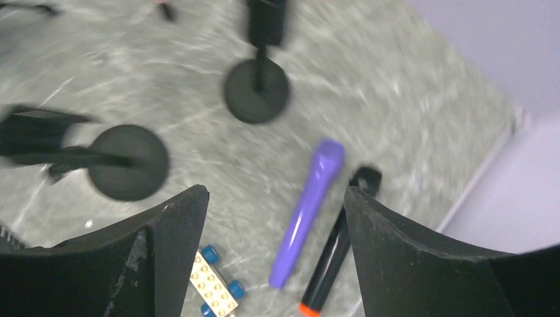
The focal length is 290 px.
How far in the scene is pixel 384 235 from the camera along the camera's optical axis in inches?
3.60

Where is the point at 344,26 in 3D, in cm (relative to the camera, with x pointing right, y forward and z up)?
(10.5, 50.7, 23.3)

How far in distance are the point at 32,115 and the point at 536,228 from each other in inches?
21.68

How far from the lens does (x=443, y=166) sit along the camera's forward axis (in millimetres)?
506

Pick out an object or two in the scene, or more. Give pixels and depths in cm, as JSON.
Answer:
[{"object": "purple microphone", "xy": [307, 208], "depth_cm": 43.1}]

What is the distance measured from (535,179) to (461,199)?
4.27 inches

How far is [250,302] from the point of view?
43.3cm

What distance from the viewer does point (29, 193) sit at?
0.41 metres

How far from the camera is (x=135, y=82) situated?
444 millimetres

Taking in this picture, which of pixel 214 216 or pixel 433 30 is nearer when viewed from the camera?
pixel 214 216

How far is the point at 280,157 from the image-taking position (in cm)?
46.5

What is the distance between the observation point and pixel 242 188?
17.73 inches

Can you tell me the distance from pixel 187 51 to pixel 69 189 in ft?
0.90

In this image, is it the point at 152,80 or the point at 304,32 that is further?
the point at 304,32

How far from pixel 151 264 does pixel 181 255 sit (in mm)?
27

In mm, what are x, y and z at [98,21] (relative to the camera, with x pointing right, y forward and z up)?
(-294, 446, 214)

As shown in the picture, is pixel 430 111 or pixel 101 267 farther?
pixel 430 111

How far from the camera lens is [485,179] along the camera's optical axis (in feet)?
1.72
